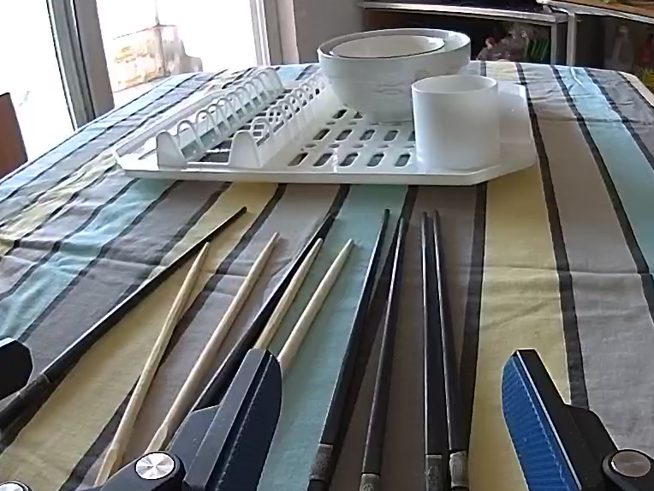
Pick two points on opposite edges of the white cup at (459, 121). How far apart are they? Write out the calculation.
True span ≈ 6.6 cm
Edges: (413, 124), (499, 120)
Apparent span = √((499 - 413)² + (124 - 120)²) = 86 px
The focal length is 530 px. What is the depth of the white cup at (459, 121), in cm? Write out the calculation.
Distance from the camera = focal length · true span / apparent span = 530 · 6.6 / 86 = 40.7 cm
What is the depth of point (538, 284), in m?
0.293
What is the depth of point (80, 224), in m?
0.385
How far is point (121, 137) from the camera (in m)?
0.575
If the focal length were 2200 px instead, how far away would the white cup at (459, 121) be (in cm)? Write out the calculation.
Distance from the camera = focal length · true span / apparent span = 2200 · 6.6 / 86 = 168.8 cm
